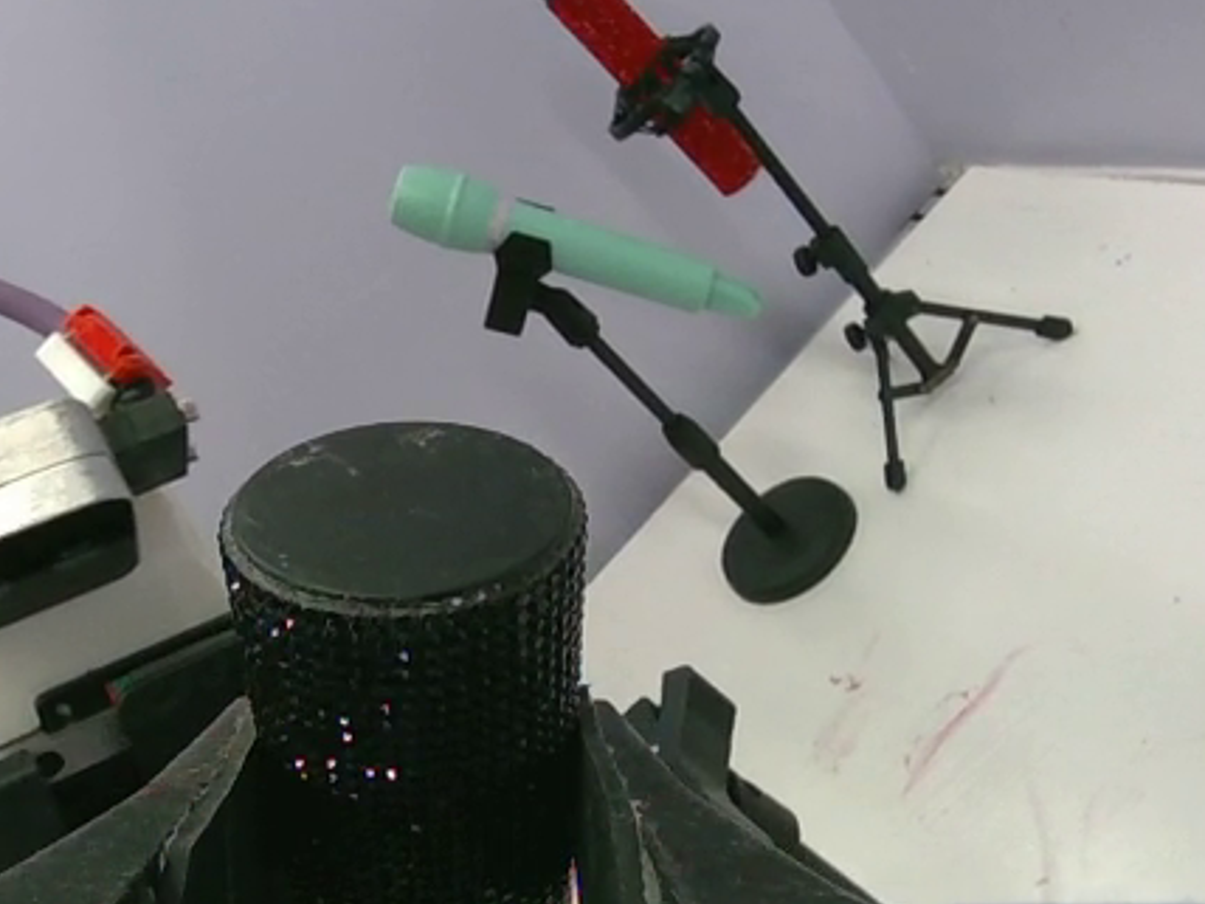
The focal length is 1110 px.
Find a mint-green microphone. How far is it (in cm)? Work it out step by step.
Position in the image: (443, 206)
Opposite edges: (394, 190), (760, 312)
Span in the image = sqrt((760 - 394)^2 + (312 - 190)^2) = 386 px
Real span: about 23.7 cm
Depth = focal length * real span / span in the image = 1110 * 23.7 / 386 = 68.2 cm
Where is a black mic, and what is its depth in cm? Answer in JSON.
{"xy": [404, 559], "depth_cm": 10.8}
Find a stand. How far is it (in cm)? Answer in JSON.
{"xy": [679, 85], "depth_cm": 71.6}
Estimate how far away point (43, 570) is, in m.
0.209
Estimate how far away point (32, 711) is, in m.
0.223
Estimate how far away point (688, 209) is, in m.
0.949
